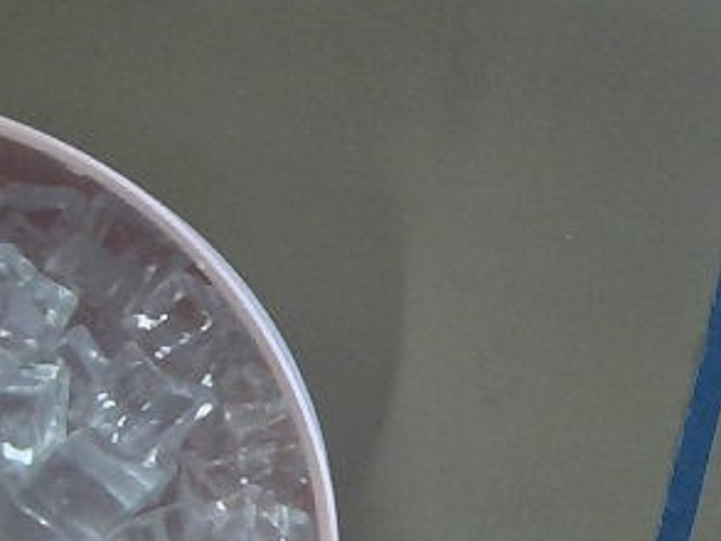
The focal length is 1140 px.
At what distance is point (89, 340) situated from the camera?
0.294 meters

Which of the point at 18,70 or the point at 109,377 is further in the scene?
the point at 18,70

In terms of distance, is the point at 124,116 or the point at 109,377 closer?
the point at 109,377

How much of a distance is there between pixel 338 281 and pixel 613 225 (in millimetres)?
82

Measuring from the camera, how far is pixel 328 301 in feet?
1.101

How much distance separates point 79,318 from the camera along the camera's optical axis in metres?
0.295

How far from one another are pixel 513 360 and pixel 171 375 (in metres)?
0.098

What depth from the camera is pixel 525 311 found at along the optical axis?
12.92 inches

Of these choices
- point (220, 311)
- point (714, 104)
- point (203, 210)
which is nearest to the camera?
point (220, 311)

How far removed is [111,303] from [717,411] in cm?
17.1

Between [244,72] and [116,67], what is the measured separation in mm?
36

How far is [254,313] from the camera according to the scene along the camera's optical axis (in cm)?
24.3

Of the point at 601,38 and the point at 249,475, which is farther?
the point at 601,38

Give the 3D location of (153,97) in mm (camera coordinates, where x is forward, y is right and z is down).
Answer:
(337, -58, -49)

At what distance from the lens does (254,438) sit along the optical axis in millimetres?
289

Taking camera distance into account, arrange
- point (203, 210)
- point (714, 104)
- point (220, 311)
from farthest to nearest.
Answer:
1. point (203, 210)
2. point (714, 104)
3. point (220, 311)

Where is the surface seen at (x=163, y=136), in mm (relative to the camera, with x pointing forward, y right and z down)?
(338, -55, -38)

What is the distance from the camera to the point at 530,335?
329mm

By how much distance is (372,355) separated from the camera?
1.100 feet

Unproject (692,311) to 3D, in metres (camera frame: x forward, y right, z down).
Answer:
(0.322, 0.096, 0.012)

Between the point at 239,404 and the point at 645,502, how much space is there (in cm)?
12.5

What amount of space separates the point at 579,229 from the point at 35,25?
0.541ft

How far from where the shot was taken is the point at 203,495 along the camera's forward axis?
291 millimetres
